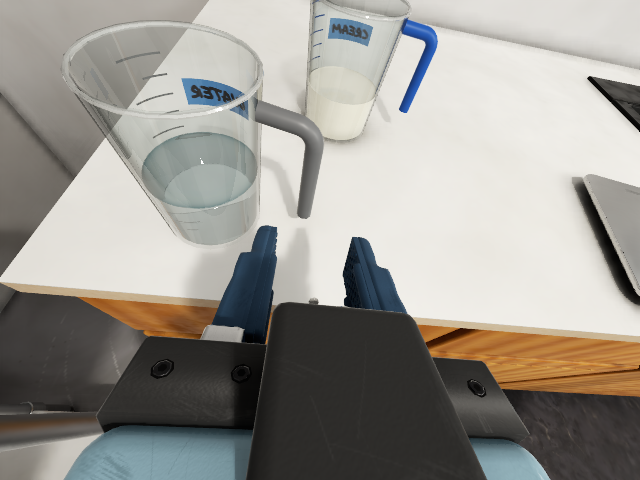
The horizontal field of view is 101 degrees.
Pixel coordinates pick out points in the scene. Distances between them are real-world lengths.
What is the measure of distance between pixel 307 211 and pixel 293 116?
0.090 meters

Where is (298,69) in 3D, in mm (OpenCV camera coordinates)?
(-39, -308, 474)

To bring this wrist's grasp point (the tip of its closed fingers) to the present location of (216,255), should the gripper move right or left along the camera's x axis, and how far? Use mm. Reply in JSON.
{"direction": "left", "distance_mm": 97}

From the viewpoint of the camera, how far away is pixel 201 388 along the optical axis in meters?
0.058

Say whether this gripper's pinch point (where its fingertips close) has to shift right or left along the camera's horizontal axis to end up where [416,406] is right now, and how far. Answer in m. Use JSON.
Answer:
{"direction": "right", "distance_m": 0.020}

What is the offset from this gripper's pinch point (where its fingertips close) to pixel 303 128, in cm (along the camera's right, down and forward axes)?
(-0.6, -8.0, 1.4)

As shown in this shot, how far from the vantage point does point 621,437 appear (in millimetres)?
1079

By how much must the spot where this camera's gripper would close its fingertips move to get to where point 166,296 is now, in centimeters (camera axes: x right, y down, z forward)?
(-13.1, 4.3, 7.4)

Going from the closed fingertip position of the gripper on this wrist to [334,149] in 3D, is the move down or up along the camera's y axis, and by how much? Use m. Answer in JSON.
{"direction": "up", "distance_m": 0.135}

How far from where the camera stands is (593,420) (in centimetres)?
109.8

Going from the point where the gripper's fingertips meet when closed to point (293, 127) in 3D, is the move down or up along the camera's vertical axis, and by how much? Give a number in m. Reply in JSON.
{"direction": "up", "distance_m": 0.081}

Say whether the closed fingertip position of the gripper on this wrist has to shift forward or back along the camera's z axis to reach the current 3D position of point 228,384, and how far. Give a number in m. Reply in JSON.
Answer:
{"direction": "back", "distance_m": 0.098}

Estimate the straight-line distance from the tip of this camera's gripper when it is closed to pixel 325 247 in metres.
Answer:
0.125

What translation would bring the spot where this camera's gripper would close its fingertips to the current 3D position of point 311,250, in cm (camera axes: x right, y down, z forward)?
(-0.4, 0.4, 12.0)

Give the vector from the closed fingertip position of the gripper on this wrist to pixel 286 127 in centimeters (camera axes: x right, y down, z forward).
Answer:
(-1.7, -8.1, 1.5)

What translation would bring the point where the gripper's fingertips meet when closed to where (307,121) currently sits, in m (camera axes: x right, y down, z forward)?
(-0.003, -0.085, 0.015)

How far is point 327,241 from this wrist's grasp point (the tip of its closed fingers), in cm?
13.0

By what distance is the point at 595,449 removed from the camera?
104.1 centimetres
